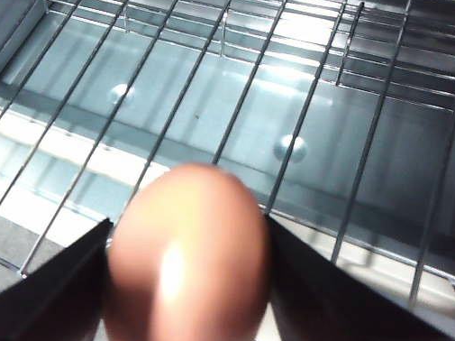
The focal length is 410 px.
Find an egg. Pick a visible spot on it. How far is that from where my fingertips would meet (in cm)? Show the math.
Where the fingertips would meet: pixel (188, 229), depth: about 12.3 cm
Egg: pixel (189, 268), depth: about 8.4 cm
Ahead = object depth - fingertip depth = 8.4 - 12.3 = -3.9 cm
Right of the fingertips: about 0.0 cm
Down from the fingertips: about -0.2 cm
Total distance = sqrt(ahead^2 + right^2 + down^2) = sqrt((-3.9)^2 + 0.0^2 + (-0.2)^2) = 3.9 cm
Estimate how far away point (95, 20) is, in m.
0.261
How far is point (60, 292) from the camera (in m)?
0.081
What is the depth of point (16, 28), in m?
0.252
